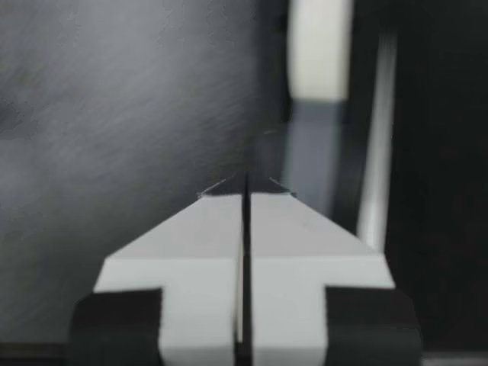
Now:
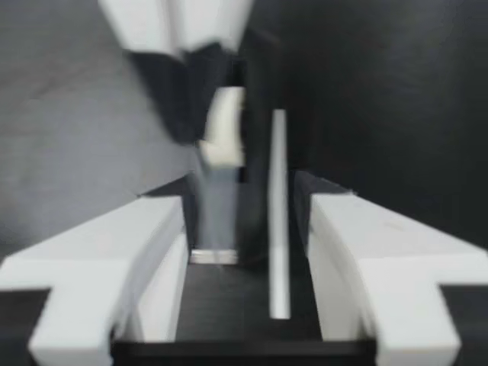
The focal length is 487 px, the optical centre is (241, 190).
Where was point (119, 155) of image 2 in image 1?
[145, 58]
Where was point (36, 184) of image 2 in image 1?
[34, 87]
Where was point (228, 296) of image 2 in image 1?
hidden
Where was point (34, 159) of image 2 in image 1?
[28, 52]
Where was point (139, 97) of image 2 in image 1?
out of view
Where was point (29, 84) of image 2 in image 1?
out of view
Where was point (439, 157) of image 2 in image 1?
out of view
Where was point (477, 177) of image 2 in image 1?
out of view
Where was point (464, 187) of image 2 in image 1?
out of view
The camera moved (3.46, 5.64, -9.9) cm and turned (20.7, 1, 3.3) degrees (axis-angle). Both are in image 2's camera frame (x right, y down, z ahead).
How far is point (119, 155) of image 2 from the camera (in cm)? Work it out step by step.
In image 1: (145, 58)
Lens distortion: small
Without the rotation = (145, 58) rotated by (-20.7, -1, -3.3) degrees = (137, 243)
Disparity in y = 243 - 155 = 88 px
Pixels from centre = 243 - 190 = 53 px
Depth = (focal length · move down - pixels from centre · move ahead) / disparity = (487 · 5.64 - 53 · (-9.9)) / 88 = (2746.68 - (-524.7)) / 88 = 3271.38 / 88 = 37.2 cm
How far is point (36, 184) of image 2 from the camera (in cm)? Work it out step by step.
In image 1: (34, 87)
Lens distortion: small
Without the rotation = (34, 87) rotated by (-20.7, -1, -3.3) degrees = (25, 277)
Disparity in y = 277 - 184 = 93 px
Pixels from centre = 277 - 190 = 87 px
Depth = (focal length · move down - pixels from centre · move ahead) / disparity = (487 · 5.64 - 87 · (-9.9)) / 93 = (2746.68 - (-861.3)) / 93 = 3607.98 / 93 = 38.8 cm
